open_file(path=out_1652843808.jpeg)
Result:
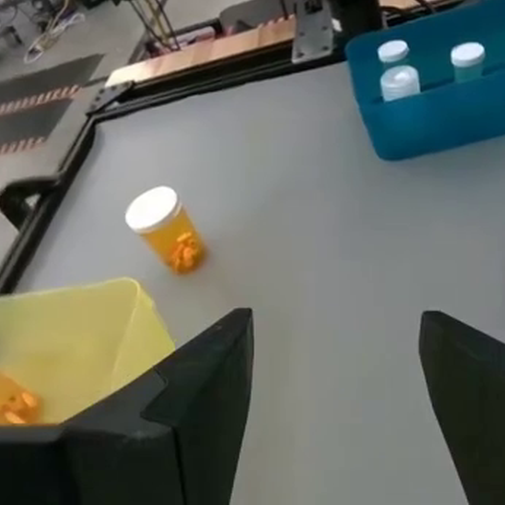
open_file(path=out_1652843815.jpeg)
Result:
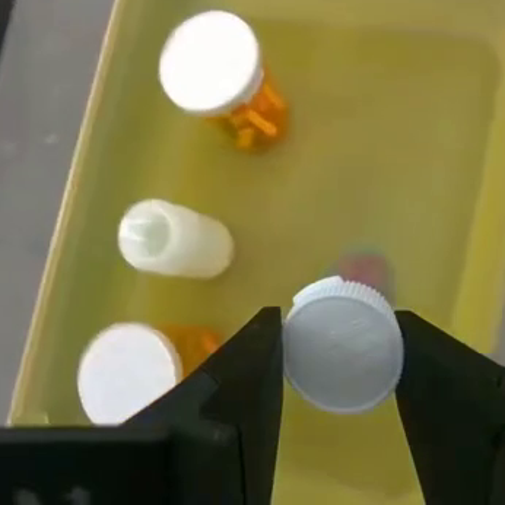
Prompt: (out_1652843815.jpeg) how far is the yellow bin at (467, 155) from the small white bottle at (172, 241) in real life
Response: Roughly 15.6 cm

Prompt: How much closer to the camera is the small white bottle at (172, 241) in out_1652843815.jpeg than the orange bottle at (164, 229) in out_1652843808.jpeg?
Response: 17.6 cm

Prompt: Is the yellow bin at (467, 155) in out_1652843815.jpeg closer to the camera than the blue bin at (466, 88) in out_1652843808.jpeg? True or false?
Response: True

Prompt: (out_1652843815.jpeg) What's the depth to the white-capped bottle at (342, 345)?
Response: Roughly 9.6 cm

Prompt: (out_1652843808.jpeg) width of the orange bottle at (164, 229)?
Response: Roughly 4.2 cm

